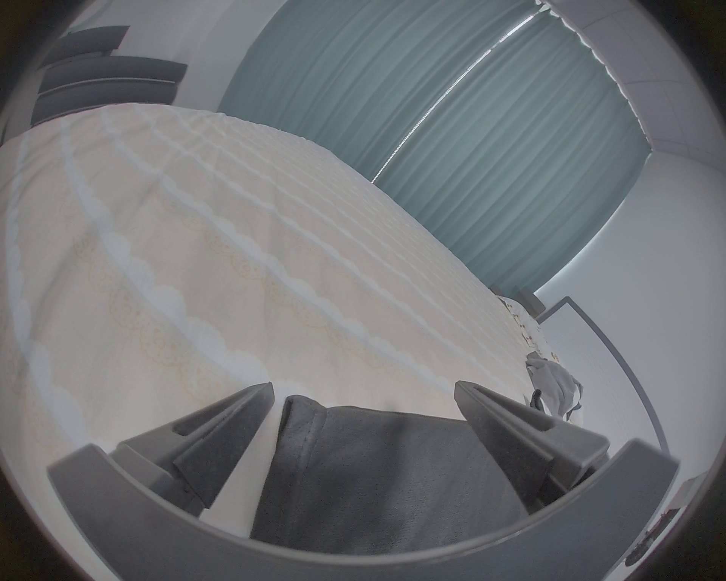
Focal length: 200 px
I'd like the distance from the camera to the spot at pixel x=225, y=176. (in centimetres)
18.5 cm
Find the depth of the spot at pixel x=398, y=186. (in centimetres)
134.3 cm
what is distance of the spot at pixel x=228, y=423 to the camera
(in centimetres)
5.3 cm
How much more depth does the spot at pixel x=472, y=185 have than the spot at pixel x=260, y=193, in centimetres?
100.5 cm
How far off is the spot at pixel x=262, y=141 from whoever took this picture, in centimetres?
36.9 cm
